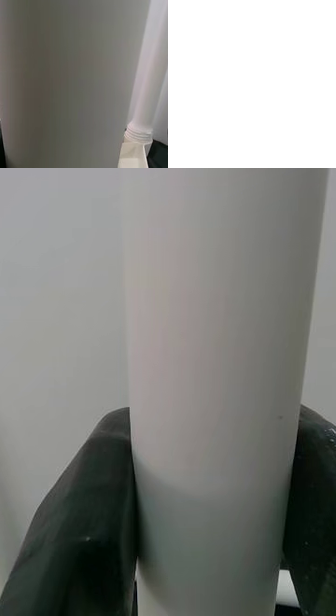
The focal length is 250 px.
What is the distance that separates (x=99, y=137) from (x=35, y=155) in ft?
0.056

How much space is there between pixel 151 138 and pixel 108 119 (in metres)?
0.431

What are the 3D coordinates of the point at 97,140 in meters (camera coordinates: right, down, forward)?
(0.003, 0.014, 0.061)

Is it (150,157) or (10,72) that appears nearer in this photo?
(10,72)

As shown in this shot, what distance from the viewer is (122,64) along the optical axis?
5.7cm

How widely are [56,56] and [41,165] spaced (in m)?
0.029

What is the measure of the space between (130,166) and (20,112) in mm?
350

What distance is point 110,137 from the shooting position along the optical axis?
0.063 metres

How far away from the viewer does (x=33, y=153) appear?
0.202ft

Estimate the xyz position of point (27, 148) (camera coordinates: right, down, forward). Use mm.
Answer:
(-14, 16, 62)

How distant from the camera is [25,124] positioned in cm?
6.0

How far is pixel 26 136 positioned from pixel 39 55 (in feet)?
0.068

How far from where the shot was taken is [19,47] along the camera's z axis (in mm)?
55

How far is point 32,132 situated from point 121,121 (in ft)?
0.074

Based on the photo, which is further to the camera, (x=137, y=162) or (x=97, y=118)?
(x=137, y=162)

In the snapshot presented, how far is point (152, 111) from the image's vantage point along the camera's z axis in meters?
0.472

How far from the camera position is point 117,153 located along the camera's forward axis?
0.070 meters

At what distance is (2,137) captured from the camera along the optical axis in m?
0.073

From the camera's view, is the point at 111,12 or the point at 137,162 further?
the point at 137,162

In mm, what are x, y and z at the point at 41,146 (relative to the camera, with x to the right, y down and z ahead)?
(-10, 15, 60)

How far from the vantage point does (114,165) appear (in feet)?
0.230
